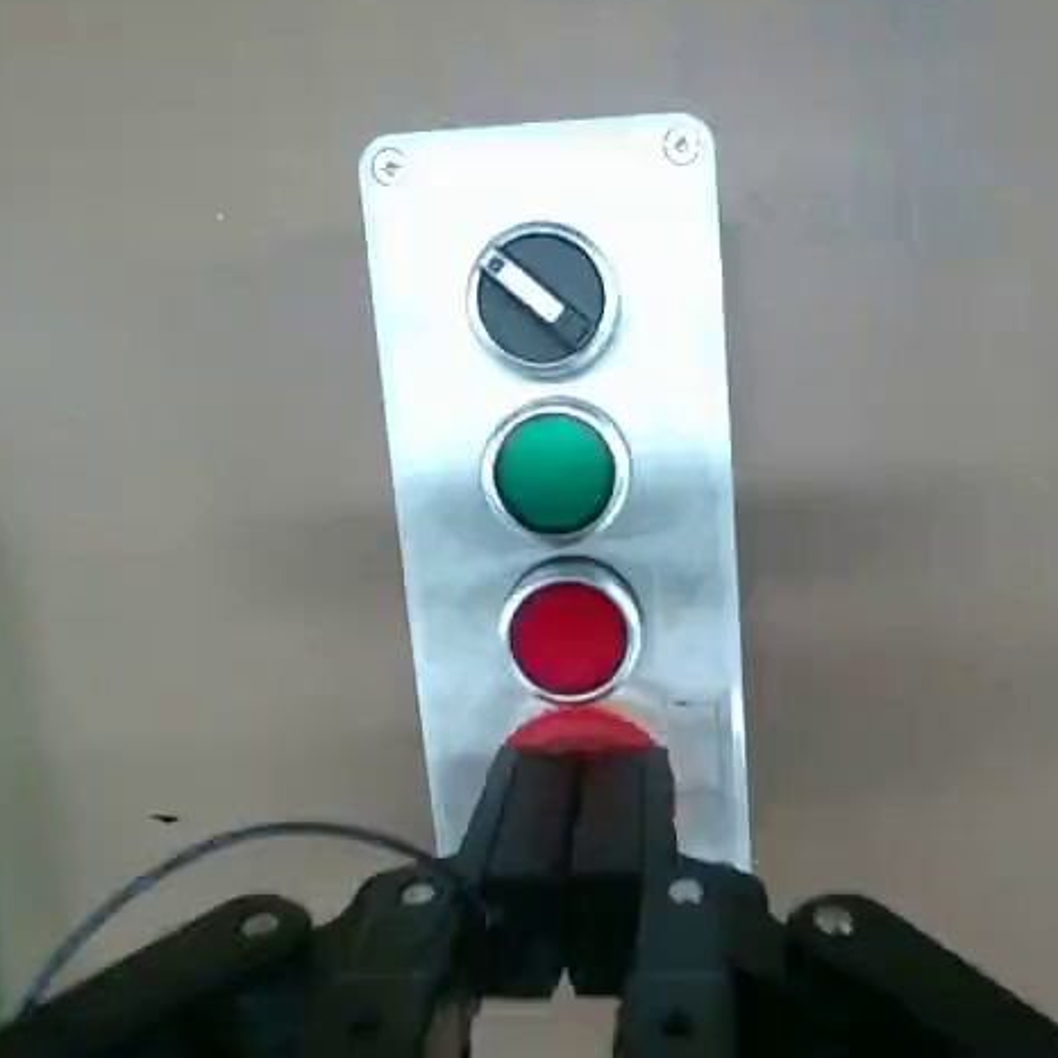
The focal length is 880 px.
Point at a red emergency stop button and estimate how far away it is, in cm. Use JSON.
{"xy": [582, 732], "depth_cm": 16.5}
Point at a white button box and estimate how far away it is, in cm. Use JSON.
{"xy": [434, 423], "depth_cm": 17.8}
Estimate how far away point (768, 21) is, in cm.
23.0
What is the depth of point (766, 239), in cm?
23.8
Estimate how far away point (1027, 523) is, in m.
0.25
